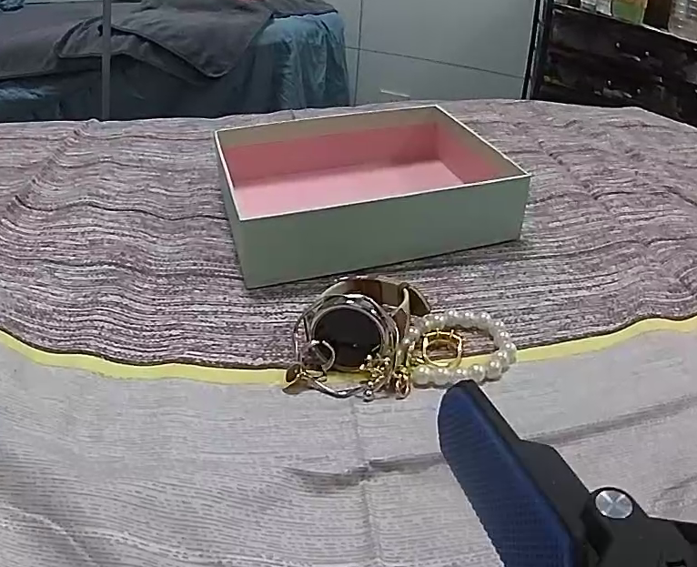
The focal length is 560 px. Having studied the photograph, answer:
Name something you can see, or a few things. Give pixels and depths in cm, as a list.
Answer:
- box [370, 202]: 33.1 cm
- bedcover [120, 511]: 18.4 cm

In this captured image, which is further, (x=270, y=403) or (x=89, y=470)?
(x=270, y=403)

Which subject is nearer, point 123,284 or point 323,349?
point 323,349

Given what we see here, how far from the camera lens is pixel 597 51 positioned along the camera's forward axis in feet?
2.942

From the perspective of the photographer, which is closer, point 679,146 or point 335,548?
point 335,548

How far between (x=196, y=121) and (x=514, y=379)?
0.458 meters

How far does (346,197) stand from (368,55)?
1.211 metres

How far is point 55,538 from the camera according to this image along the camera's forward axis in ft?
0.556

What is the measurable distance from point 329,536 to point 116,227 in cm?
27.3

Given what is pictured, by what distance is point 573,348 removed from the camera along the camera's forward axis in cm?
29.5

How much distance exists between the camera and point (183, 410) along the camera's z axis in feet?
0.808

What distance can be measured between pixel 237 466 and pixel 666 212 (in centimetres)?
40.2

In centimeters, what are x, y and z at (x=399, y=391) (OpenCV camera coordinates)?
(2.5, 5.2, 26.6)

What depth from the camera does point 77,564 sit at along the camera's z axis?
0.163 metres

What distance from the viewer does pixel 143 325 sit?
11.76 inches

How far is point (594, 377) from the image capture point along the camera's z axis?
0.272 metres

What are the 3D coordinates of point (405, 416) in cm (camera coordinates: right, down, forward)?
(2.8, 6.1, 25.5)

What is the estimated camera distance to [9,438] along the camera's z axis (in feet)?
0.668
